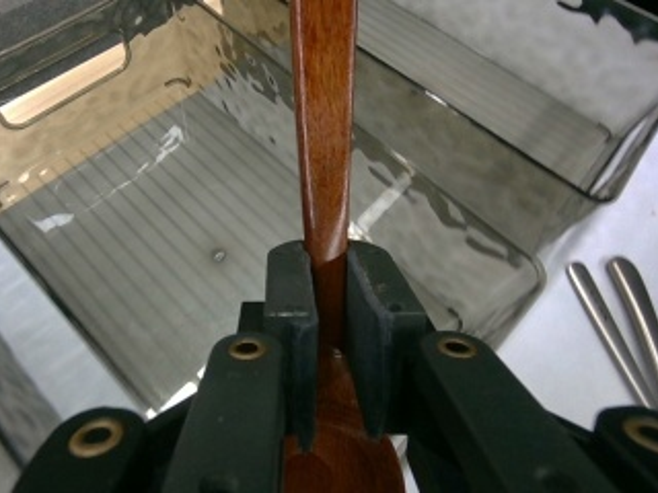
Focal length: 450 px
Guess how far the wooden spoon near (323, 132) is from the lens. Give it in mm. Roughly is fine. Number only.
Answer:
86
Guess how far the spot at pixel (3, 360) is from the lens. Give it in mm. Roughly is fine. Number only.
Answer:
191
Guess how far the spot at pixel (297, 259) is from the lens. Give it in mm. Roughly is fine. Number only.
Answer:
89
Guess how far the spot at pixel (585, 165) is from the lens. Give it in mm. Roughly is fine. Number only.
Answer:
329
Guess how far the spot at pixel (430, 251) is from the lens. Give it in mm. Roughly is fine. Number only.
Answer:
243
